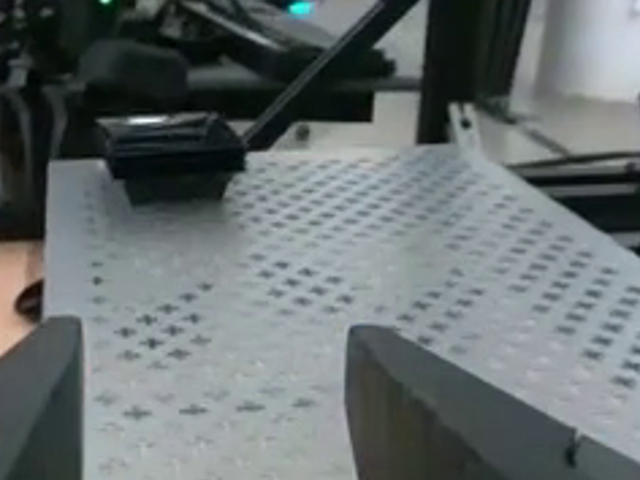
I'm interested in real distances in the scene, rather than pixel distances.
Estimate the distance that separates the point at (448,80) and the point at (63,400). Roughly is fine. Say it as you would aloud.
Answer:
Seventy-seven centimetres
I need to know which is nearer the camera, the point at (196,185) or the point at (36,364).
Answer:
The point at (36,364)
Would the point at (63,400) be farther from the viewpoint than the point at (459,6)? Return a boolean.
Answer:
False
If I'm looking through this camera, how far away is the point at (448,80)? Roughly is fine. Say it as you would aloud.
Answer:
Eighty-three centimetres
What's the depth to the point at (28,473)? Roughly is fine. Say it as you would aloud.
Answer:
Seven centimetres
